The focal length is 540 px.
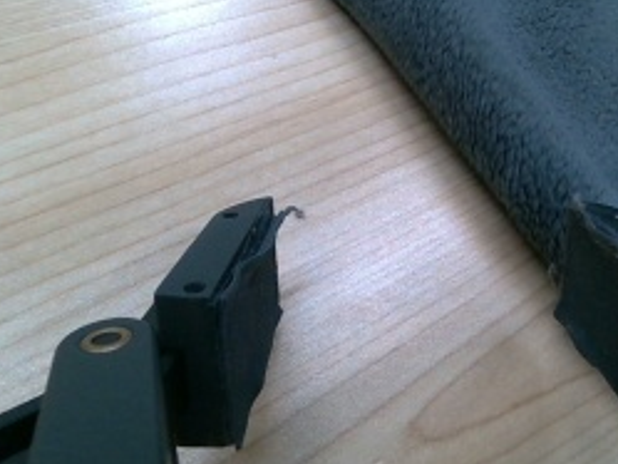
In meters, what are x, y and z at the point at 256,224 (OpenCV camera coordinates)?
(-0.008, -0.001, 0.089)

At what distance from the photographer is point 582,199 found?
0.089 meters

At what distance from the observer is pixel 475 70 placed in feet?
0.390

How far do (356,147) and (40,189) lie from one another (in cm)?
7.3

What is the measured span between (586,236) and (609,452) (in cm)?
4.9

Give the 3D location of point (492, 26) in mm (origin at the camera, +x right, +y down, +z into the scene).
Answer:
(46, -52, 131)

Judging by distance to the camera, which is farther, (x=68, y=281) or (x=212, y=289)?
(x=68, y=281)

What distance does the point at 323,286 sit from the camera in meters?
0.117

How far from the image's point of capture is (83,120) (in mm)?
137

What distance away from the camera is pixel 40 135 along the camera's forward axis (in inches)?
5.31

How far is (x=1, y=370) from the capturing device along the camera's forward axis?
0.356ft

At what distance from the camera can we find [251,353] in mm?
80

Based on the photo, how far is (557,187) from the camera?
10.0 cm

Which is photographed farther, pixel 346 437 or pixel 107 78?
pixel 107 78

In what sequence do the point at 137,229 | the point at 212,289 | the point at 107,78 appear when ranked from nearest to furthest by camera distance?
1. the point at 212,289
2. the point at 137,229
3. the point at 107,78

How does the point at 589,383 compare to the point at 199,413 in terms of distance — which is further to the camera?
the point at 589,383

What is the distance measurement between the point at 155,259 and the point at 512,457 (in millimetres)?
84

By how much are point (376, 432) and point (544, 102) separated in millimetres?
80

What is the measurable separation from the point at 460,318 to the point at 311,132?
0.194ft

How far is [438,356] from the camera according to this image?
0.110 metres

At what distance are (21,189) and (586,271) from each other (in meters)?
0.119

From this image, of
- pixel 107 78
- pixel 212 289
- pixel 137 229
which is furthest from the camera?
pixel 107 78

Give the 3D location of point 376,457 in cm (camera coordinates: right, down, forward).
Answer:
(1.3, 4.3, 10.1)
